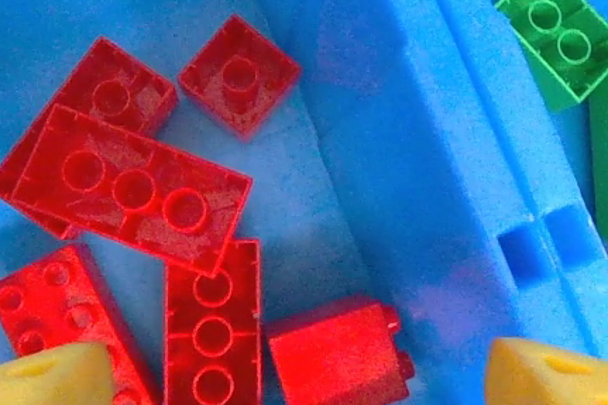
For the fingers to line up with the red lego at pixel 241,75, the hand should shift 0.019 m to the left.
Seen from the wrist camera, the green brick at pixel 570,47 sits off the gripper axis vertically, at 0.021 m up.
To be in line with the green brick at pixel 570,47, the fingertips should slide 0.105 m to the right.
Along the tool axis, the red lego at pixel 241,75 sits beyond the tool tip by 0.123 m.
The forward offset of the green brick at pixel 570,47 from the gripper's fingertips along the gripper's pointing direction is 0.142 m.
